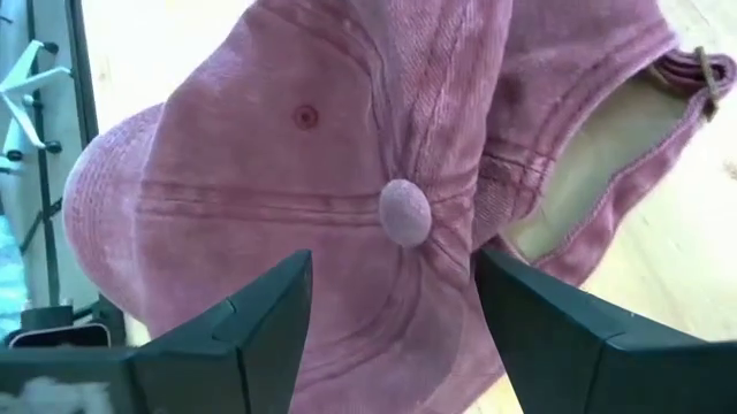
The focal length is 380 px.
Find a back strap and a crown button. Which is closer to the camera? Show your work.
Back strap: pixel (681, 67), depth ≈ 11.8 cm
Crown button: pixel (403, 213), depth ≈ 9.4 cm
Comparison: 9.4 < 11.8
Closer to the camera: crown button
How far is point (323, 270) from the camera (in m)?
0.136
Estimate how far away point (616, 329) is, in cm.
6.4
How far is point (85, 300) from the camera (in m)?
0.223
